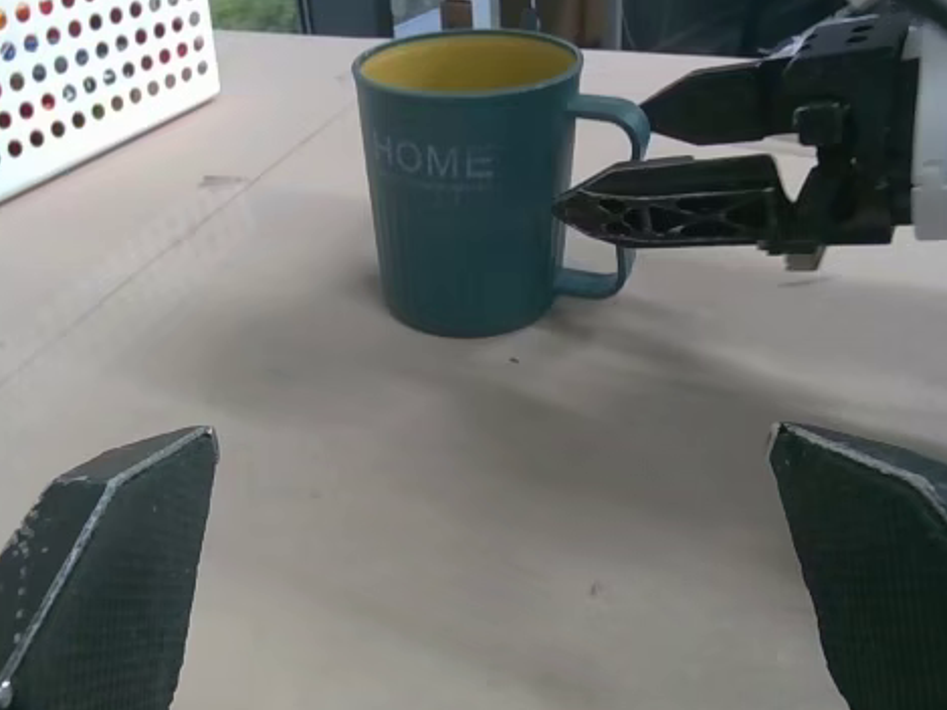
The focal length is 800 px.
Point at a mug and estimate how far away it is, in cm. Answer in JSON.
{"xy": [471, 178], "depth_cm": 26.3}
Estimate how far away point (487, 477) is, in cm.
23.8
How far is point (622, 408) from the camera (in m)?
0.260
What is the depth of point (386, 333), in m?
0.302
